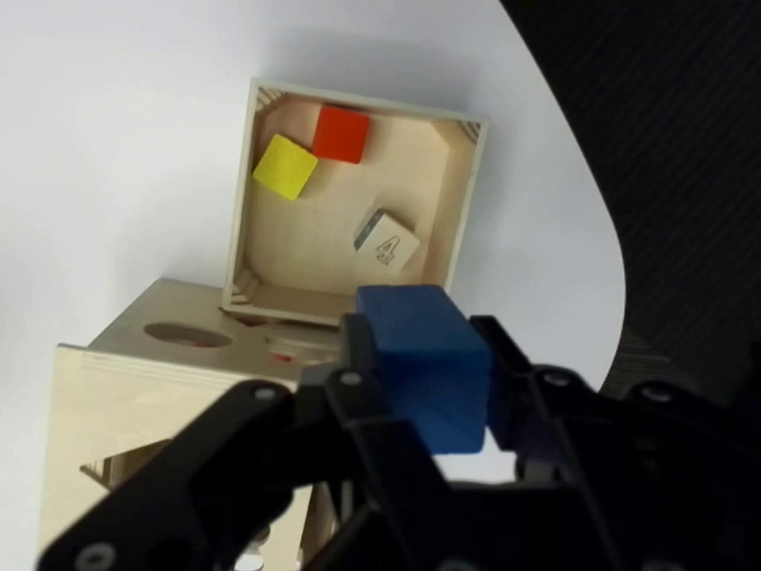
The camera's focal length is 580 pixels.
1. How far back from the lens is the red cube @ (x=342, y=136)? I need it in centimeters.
34.8 cm, roughly.
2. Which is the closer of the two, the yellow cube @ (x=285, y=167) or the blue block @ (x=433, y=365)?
Closer: the blue block
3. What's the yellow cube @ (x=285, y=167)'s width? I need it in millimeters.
Best guess: 30 mm.
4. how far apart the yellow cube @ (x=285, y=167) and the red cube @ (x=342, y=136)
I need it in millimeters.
About 39 mm.
